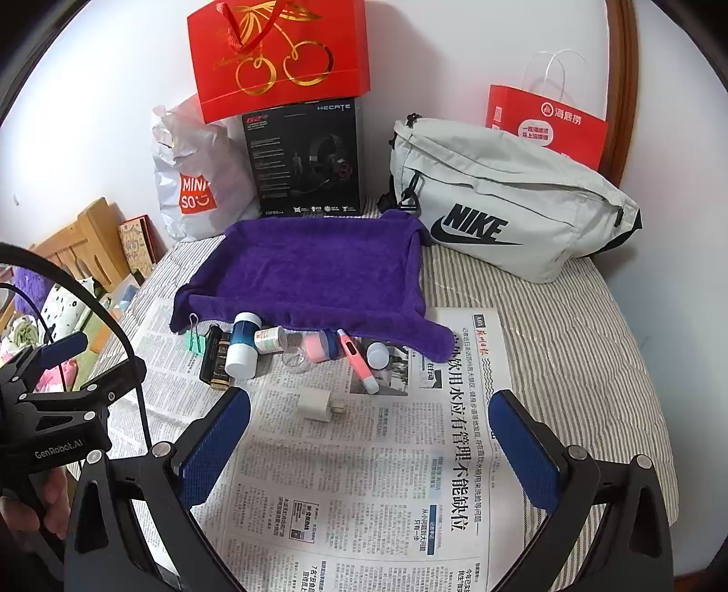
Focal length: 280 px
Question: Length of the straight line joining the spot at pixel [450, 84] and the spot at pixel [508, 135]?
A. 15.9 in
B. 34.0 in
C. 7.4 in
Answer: C

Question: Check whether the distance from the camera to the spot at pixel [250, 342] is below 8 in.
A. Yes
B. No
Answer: B

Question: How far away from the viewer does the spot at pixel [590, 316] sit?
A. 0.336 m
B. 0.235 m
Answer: A

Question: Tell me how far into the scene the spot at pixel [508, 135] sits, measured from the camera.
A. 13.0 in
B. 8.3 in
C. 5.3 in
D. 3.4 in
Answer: A

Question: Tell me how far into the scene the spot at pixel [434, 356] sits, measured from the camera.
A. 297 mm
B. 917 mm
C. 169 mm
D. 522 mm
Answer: A

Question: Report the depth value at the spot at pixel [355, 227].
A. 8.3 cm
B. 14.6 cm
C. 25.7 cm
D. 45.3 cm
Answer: D

